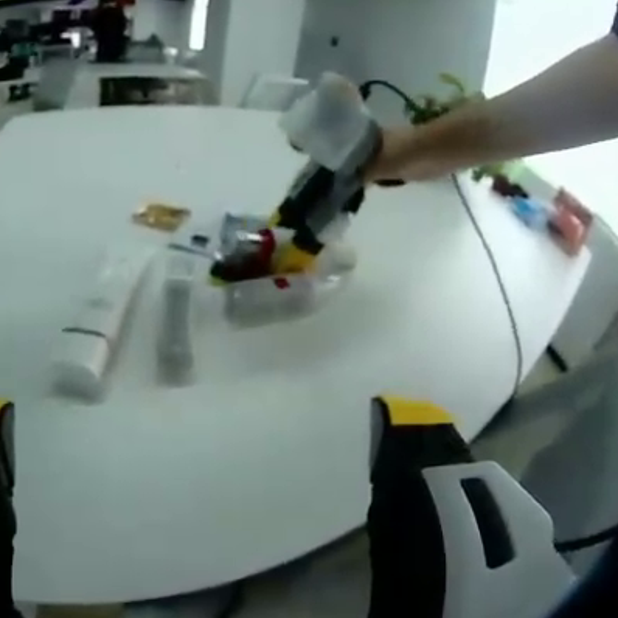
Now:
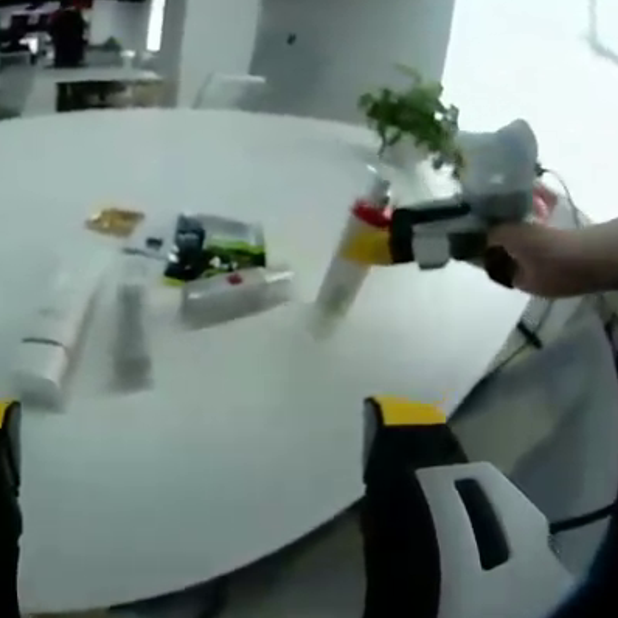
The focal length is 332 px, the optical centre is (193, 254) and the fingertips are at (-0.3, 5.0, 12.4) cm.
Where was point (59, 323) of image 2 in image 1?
[103, 315]
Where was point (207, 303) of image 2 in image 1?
[253, 303]
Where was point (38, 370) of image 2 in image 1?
[79, 360]
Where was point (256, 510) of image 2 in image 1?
[284, 514]
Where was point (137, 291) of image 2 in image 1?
[182, 287]
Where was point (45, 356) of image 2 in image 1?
[87, 347]
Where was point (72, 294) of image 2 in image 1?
[116, 287]
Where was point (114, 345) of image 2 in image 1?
[157, 340]
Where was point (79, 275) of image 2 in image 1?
[124, 268]
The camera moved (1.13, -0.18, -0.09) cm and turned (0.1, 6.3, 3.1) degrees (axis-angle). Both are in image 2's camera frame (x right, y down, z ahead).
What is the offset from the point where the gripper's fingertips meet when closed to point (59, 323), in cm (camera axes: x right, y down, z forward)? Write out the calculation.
Match in image 1: (103, 315)
Lens distortion: small
With the camera's turn undone = (103, 315) rotated by (-0.1, -6.3, -3.1) degrees = (66, 324)
Disparity in x = 66 - 59 = 7 px, too small to triangulate
Depth by eye ≈ 25.6 cm
Right of the camera ≈ -11.1 cm
Down from the camera ≈ 5.8 cm
From the fingertips = (right, down, depth) - fingertips = (-11.1, 5.8, 25.6) - (-0.3, 5.0, 12.4) = (-10.8, 0.8, 13.2) cm
Between the fingers? no
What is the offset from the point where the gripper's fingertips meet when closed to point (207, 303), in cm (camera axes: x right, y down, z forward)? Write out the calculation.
Match in image 1: (253, 303)
Lens distortion: too large to triangulate
Depth by eye ≈ 30.9 cm
Right of the camera = (x - centre x) · depth / focal length = (207 - 193) · 30.9 / 332 = 1.3 cm
Down from the camera = (y - centre y) · depth / focal length = (303 - 254) · 30.9 / 332 = 4.6 cm
From the fingertips = (right, down, depth) - fingertips = (1.3, 4.6, 30.9) - (-0.3, 5.0, 12.4) = (1.6, -0.4, 18.5) cm
Between the fingers? no
